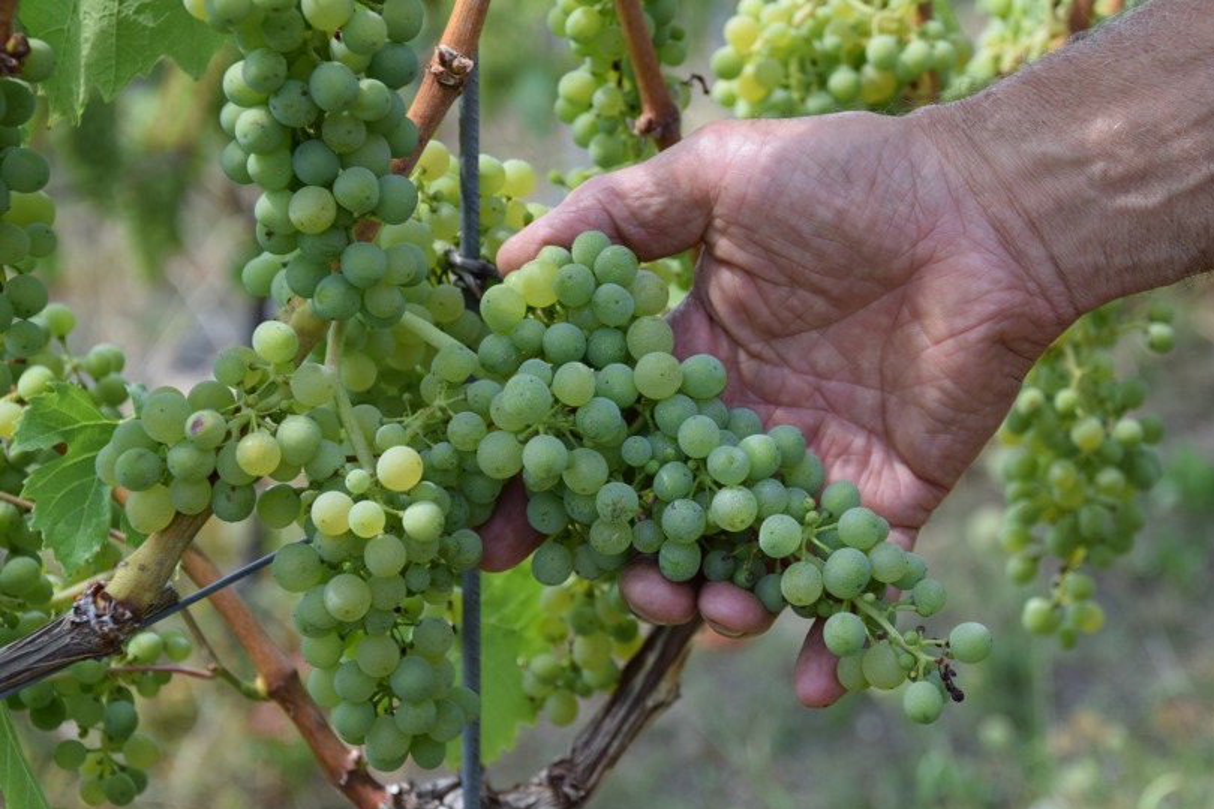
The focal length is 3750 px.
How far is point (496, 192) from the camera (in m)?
1.046
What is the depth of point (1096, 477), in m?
1.175
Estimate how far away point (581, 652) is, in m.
1.091
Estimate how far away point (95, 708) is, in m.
1.029
